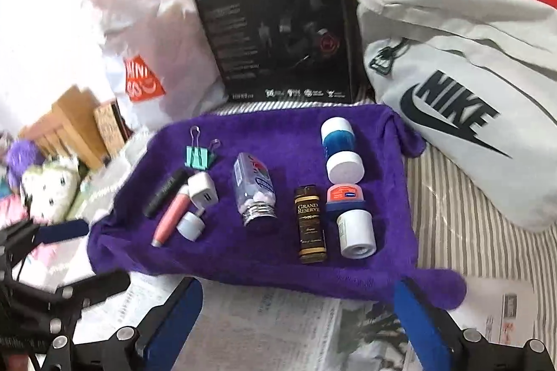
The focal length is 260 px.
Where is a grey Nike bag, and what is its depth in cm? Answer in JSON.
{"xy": [482, 91], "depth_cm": 17.1}
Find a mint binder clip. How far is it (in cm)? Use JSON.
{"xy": [197, 157], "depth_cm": 31.6}
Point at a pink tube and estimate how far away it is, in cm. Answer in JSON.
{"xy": [171, 218], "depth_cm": 26.5}
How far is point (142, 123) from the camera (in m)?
0.405
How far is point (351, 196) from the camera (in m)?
0.227
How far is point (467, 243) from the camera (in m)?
0.203
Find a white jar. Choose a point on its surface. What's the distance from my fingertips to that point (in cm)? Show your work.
Where the fingertips would meet: at (300, 281), depth ≈ 12.9 cm
White jar: at (357, 232), depth ≈ 19.7 cm
Ahead = object depth − fingertip depth = 19.7 − 12.9 = 6.8 cm
Right of the fingertips ≈ 4.4 cm
Down from the fingertips ≈ -1.9 cm
Distance = √(ahead² + right² + down²) = √(6.8² + 4.4² + (-1.9)²) = 8.3 cm
